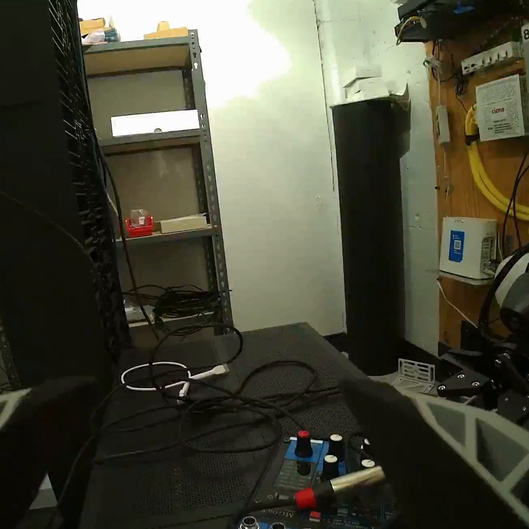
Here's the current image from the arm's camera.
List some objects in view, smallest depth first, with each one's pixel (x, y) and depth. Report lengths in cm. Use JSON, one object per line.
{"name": "white box", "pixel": [501, 112], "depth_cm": 103.4}
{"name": "white box", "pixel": [467, 249], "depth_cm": 125.9}
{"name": "white box", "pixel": [162, 122], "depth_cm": 148.7}
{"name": "metal shelving unit", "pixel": [183, 54], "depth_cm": 151.1}
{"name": "white box", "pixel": [188, 223], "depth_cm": 155.5}
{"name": "black cylindrical column", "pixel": [371, 136], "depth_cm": 160.9}

